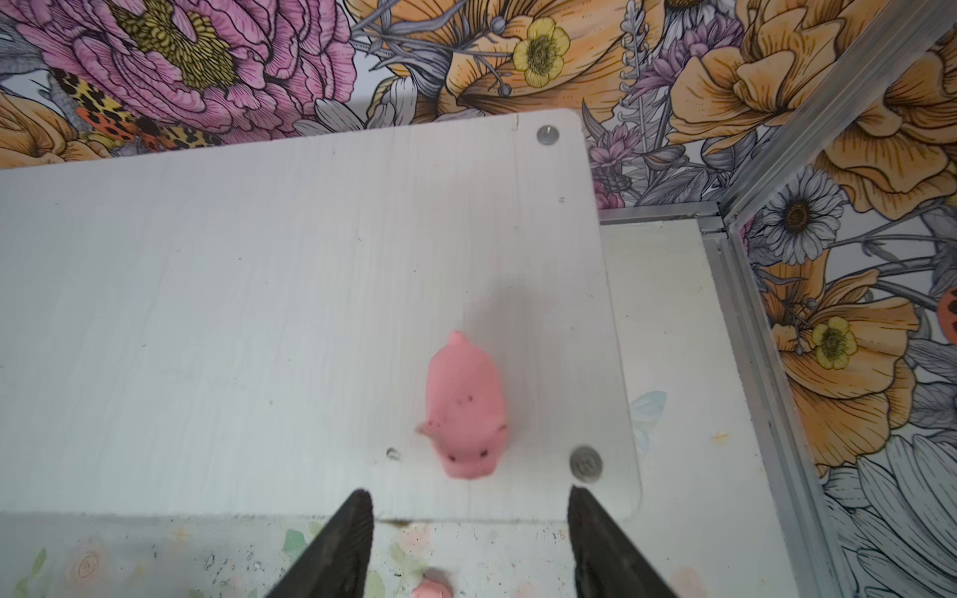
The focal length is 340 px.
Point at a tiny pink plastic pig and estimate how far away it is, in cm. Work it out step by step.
Pixel: (466, 418)
Opposite edges: (425, 398), (506, 414)
Apparent size = sqrt((506 - 425)**2 + (414 - 398)**2) = 83 px
Actual size ~ 3.0 cm
Depth = focal length * actual size / apparent size = 340 * 3.0 / 83 = 12.3 cm
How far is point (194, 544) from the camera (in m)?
0.47
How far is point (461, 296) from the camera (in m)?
0.16
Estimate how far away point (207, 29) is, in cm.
33.8
